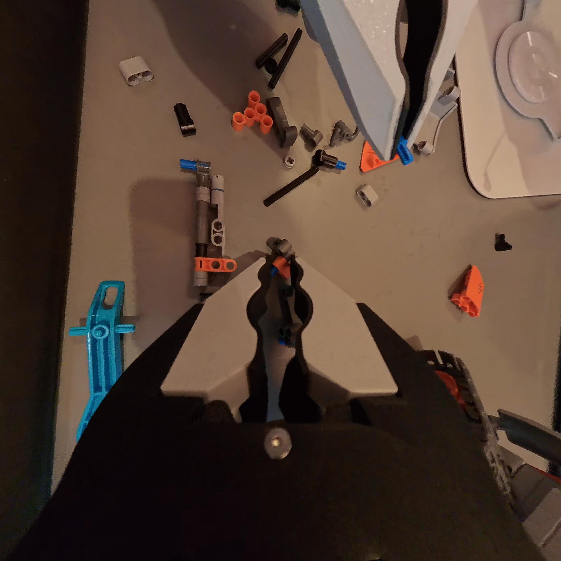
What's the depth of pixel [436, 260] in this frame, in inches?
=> 7.8in
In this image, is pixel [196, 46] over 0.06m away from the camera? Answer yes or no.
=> yes
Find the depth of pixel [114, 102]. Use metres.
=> 0.134m
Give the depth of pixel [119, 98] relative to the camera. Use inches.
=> 5.3in
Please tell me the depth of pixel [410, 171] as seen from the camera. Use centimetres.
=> 19.1cm
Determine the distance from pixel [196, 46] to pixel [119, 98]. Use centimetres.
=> 5.9cm
